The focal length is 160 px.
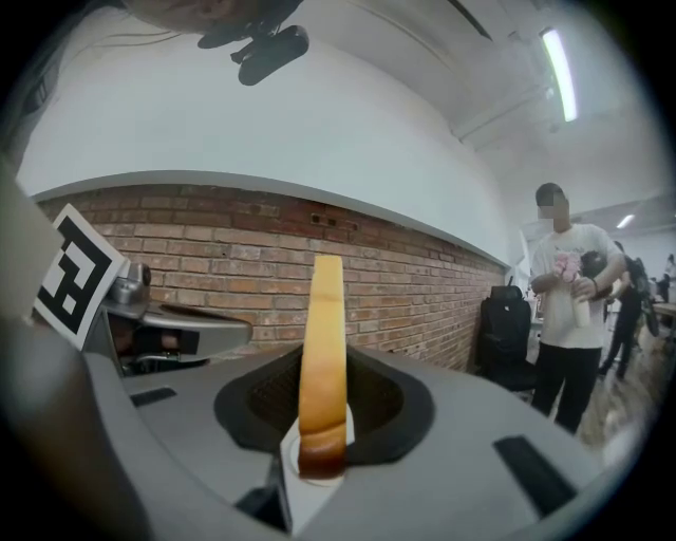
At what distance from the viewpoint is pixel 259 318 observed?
523 mm

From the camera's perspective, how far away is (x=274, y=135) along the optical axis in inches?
17.66

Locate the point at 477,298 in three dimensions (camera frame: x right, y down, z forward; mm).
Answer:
(1441, 299, 1266)

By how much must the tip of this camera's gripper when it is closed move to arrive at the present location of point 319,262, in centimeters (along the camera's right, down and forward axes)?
(-0.5, -5.8, 1.8)

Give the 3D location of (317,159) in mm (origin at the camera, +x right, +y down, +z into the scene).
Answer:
(-61, -398, 510)

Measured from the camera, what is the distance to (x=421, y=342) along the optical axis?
85.6 cm

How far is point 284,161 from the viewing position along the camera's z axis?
0.46 m

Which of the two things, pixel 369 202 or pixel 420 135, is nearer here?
pixel 369 202

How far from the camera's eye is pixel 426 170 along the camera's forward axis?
799mm

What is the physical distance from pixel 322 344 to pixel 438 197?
42.69 inches

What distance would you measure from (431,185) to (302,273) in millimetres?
889

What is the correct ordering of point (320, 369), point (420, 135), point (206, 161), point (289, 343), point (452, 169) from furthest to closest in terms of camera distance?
point (452, 169) → point (420, 135) → point (289, 343) → point (206, 161) → point (320, 369)

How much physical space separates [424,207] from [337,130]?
22.03 inches

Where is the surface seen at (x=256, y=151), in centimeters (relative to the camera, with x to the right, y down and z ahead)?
(-25.5, -38.3, 42.2)

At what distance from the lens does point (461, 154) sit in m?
1.18

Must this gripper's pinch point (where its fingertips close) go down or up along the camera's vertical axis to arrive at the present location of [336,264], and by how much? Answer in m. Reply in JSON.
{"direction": "up", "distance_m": 0.056}

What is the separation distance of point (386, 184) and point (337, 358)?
730 millimetres

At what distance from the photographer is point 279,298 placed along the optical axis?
0.56 m

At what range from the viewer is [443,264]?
0.99 metres

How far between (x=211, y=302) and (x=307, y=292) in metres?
0.35

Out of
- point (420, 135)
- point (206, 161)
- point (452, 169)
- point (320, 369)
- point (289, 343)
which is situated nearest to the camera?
point (320, 369)

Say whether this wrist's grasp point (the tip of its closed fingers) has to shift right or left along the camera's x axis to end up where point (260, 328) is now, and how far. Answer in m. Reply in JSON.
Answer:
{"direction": "left", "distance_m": 0.257}

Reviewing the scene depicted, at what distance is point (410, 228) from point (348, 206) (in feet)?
1.51

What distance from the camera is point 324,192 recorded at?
20.71 inches

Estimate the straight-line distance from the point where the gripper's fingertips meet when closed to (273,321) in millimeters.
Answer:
505

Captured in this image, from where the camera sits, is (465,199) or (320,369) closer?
(320,369)

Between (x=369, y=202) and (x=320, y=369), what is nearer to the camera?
(x=320, y=369)
